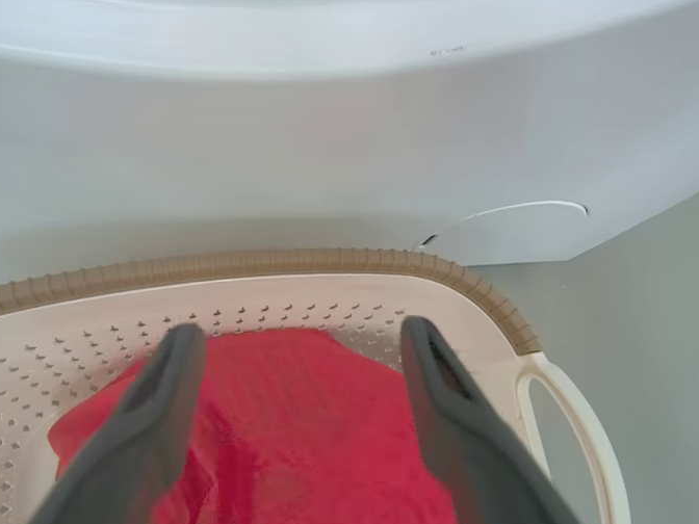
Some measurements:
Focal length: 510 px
what depth is the spot at [269, 0] at -> 14.7 cm.
Determine the distance from the spot at [680, 356] to the spot at [241, 304]. -> 40.1 cm.
how about the spot at [680, 356], is it farther than 98 cm from the camera
Answer yes or no. -> No.
